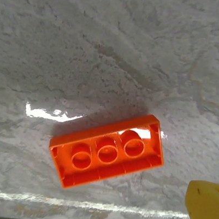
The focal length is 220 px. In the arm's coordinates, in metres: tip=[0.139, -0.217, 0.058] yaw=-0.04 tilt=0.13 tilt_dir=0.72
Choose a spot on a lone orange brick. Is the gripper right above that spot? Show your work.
Lone orange brick: at (106, 157)
Where the gripper would land: (75, 150)
Gap right in the picture: about 0.019 m
Gap up in the picture: about -0.006 m
Picture right, in the arm's axes = (cos(yaw), sin(yaw)) = (cos(-0.04), sin(-0.04)) = (0.999, -0.040)
Picture up, in the arm's axes = (-sin(yaw), cos(yaw)) = (0.040, 0.999)
Move = gap right * picture right + gap up * picture up = 0.019 * (0.999, -0.040) + (-0.006) * (0.040, 0.999) = (0.019, -0.007) m
New position = tip + move = (0.139, -0.217) + (0.019, -0.007) = (0.158, -0.224) m
Distance to move = sqrt(0.019^2 + (-0.007)^2) = 0.02025 m
Lined up (within 0.02 m)? 0.02025 >= 0.02, so no
